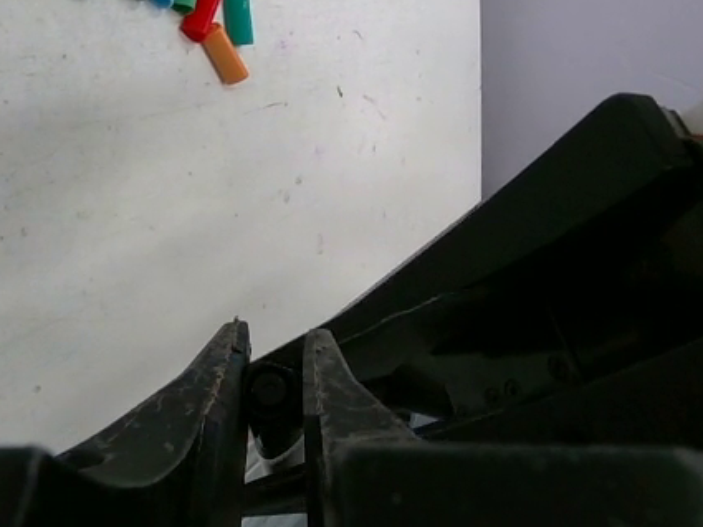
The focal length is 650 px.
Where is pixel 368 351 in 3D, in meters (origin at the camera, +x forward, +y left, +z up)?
(0.157, -0.004, -0.021)

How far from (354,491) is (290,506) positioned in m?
0.122

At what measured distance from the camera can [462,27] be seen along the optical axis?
23.80 inches

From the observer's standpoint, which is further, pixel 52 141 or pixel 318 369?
pixel 52 141

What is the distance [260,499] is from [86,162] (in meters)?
0.178

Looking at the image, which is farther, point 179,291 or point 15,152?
point 179,291

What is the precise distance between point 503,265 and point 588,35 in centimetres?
58.6

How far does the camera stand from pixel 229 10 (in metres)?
0.326

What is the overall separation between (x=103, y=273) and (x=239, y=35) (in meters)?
0.141

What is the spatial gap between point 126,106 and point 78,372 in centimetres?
12.0

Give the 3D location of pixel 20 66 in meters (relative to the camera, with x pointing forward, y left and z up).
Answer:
(0.236, 0.125, 0.074)

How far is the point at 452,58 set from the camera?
23.39 inches

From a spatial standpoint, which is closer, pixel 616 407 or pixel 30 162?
pixel 616 407

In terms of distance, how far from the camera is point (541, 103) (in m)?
0.695

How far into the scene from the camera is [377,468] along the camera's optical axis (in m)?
0.034

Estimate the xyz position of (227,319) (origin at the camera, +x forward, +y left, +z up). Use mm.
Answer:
(363, 70, -32)

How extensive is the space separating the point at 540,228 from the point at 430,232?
461 mm

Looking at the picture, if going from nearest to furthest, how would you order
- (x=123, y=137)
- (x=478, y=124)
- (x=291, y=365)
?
(x=291, y=365)
(x=123, y=137)
(x=478, y=124)

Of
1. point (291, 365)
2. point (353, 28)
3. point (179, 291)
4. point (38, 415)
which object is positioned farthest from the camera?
point (353, 28)

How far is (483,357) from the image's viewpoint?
0.580ft

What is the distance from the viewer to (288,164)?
39.5cm

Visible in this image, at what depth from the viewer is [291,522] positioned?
454 millimetres

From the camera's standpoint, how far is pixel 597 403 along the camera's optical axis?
131 mm
